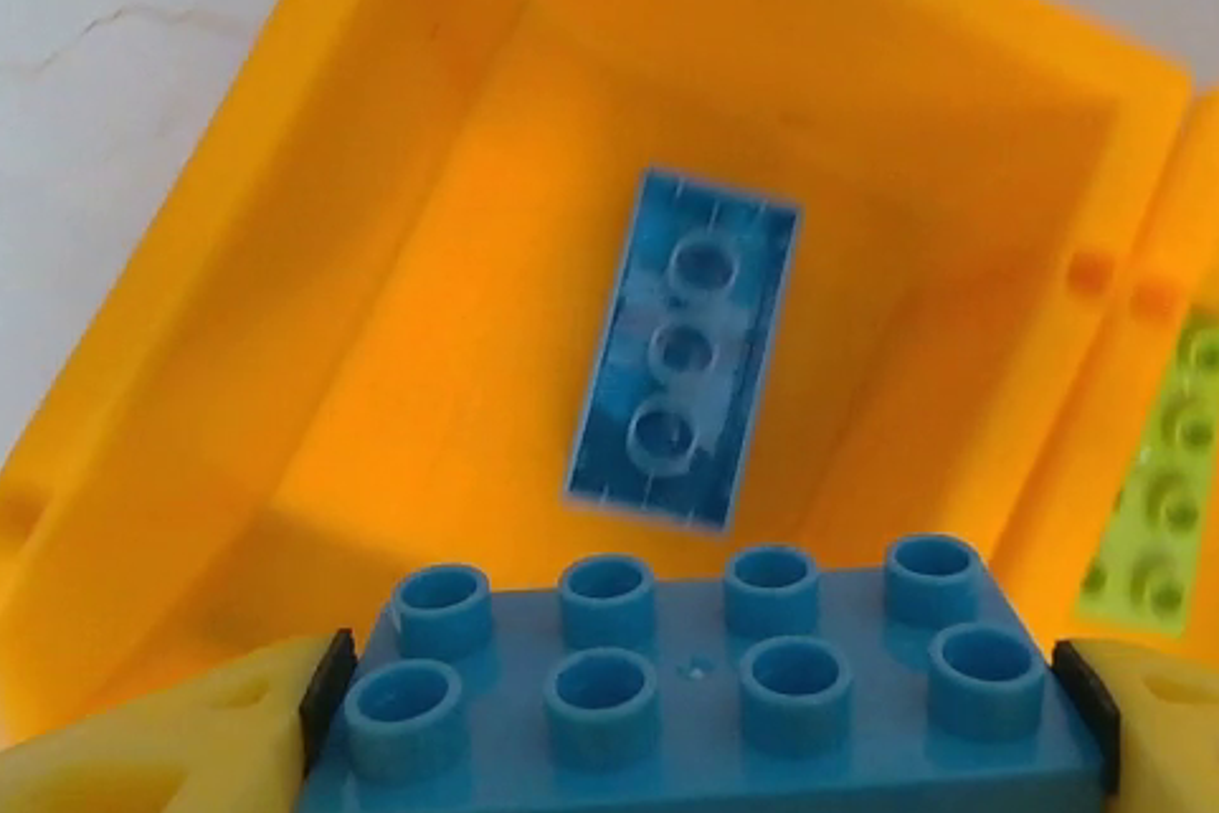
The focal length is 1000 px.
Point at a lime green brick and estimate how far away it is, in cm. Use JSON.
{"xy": [1141, 571], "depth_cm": 19.2}
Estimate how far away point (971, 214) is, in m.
0.18
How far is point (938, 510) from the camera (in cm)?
13.5
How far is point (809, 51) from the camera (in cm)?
16.6
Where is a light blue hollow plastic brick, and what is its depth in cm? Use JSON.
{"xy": [878, 809], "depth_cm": 7.6}
